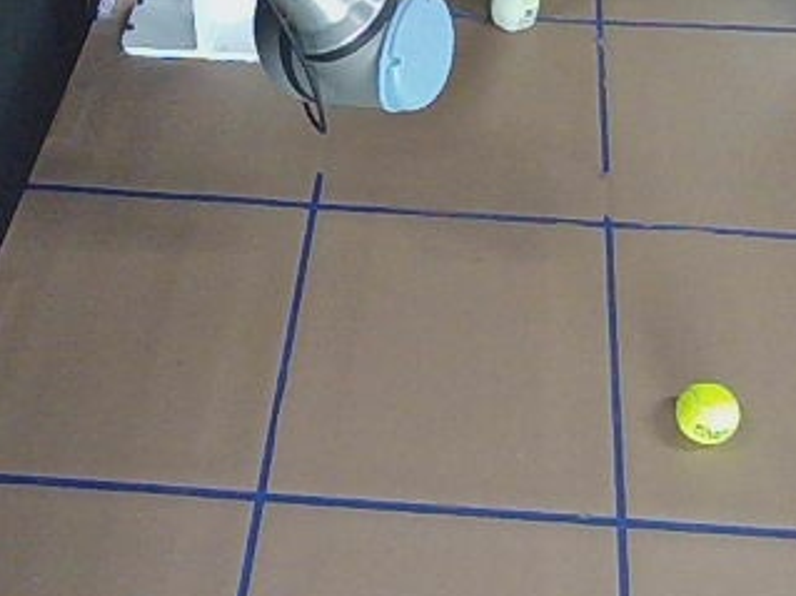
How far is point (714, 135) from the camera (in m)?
1.328
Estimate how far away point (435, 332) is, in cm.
113.8
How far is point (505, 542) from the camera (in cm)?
99.1
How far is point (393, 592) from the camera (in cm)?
96.0
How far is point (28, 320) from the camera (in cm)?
114.7
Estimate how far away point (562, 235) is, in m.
1.226
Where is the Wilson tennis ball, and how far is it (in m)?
(707, 412), 1.019 m
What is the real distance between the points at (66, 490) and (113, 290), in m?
0.263
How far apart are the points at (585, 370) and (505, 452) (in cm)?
14.7
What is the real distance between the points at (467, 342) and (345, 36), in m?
0.444
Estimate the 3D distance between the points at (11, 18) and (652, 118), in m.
0.961
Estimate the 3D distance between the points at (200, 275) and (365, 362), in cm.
25.0
